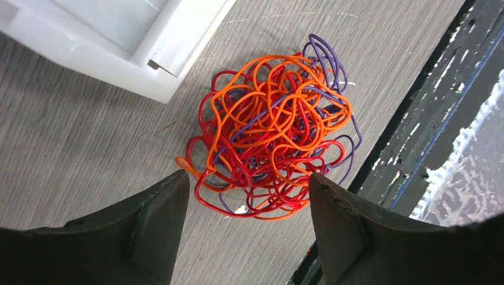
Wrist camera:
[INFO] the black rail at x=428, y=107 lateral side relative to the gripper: Right
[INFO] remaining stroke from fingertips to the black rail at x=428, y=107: 12 cm
